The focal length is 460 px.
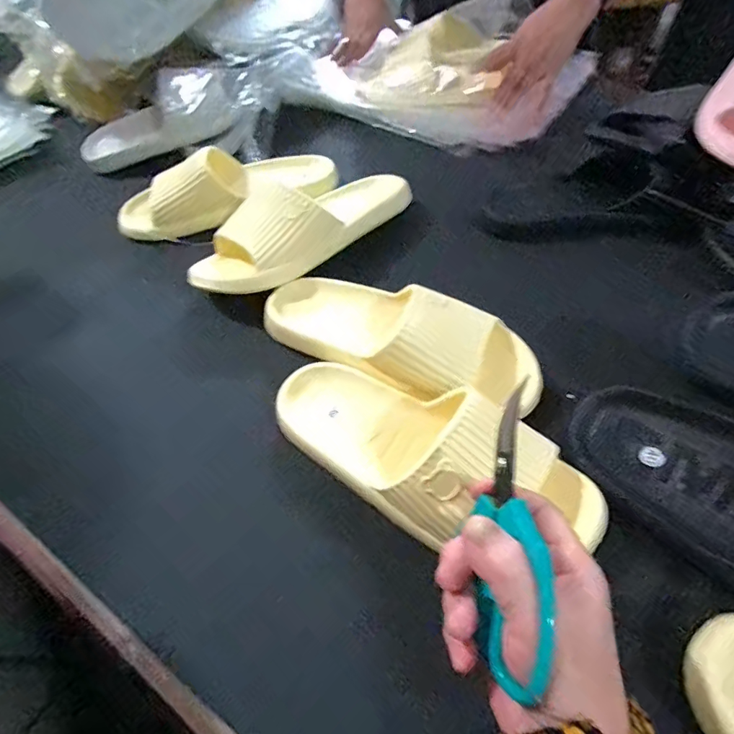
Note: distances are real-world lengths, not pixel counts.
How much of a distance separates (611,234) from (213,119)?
0.526m

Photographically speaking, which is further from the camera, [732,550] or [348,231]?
[348,231]

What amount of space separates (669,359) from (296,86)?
60.1cm

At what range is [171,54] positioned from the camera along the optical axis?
0.647m

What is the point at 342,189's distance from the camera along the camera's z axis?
0.566 m

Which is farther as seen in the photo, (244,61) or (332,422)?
(244,61)

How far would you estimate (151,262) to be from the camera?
567 mm

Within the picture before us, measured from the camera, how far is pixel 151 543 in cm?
51.5

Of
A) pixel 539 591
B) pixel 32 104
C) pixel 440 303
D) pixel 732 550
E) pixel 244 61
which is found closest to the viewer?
pixel 539 591

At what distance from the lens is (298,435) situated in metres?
0.371

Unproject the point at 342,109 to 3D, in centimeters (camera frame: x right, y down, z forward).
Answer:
(-3.6, -38.0, 68.3)

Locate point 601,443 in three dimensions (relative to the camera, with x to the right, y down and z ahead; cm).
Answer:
(17.2, 5.6, 34.0)

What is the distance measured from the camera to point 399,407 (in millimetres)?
369

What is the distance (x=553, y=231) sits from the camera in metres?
0.501

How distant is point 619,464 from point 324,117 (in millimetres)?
615

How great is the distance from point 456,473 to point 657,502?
14.8 cm

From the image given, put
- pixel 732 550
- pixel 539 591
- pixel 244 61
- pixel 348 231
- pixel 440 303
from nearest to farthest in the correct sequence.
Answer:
1. pixel 539 591
2. pixel 732 550
3. pixel 440 303
4. pixel 348 231
5. pixel 244 61

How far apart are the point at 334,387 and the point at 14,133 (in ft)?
2.140

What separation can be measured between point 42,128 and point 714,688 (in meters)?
1.013

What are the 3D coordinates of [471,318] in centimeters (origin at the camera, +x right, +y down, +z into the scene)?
(9.0, -4.2, 39.5)

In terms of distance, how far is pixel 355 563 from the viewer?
0.497 m

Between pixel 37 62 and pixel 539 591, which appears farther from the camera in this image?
pixel 37 62

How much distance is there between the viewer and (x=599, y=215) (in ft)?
1.620
